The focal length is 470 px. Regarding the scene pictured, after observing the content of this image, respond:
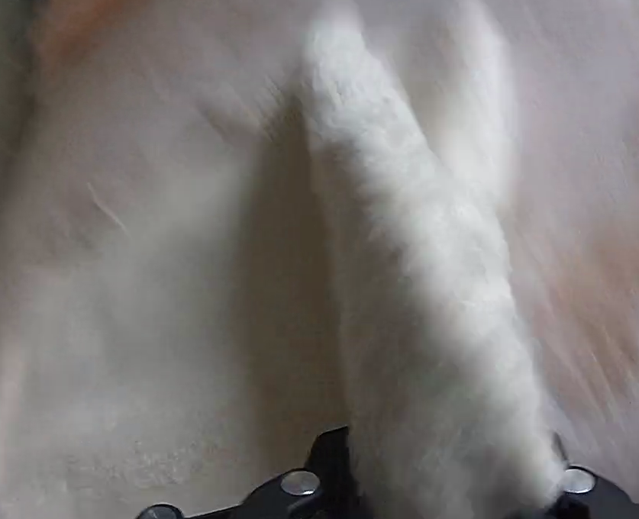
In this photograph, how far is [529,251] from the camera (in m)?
0.160

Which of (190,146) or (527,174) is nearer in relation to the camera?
(527,174)

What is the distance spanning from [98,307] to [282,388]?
0.678ft

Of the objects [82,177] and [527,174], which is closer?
[527,174]

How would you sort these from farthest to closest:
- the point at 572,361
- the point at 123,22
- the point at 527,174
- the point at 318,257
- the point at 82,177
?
the point at 123,22, the point at 82,177, the point at 318,257, the point at 527,174, the point at 572,361

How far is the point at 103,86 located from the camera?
0.599m

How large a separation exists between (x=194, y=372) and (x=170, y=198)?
13.4 centimetres

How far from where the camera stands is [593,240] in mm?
147

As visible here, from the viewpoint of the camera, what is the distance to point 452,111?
199 mm

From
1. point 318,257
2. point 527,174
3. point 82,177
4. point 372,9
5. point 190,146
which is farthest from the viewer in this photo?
point 82,177

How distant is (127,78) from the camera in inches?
20.82

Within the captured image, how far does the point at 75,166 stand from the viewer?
525 millimetres

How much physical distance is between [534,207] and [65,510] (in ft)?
1.271

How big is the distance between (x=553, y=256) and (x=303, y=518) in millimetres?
128

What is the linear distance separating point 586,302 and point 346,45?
0.198 m

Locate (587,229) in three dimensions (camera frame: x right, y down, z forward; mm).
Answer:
(95, -12, 150)

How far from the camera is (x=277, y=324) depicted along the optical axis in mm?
216

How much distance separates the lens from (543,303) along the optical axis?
0.151 metres

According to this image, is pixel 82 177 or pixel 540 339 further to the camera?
pixel 82 177

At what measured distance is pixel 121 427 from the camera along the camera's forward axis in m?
0.266

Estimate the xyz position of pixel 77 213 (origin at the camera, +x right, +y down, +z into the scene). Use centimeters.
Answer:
(-25.6, -4.8, 44.6)

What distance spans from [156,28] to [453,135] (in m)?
0.530

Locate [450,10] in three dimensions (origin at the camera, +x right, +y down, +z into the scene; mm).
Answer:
(66, -141, 233)
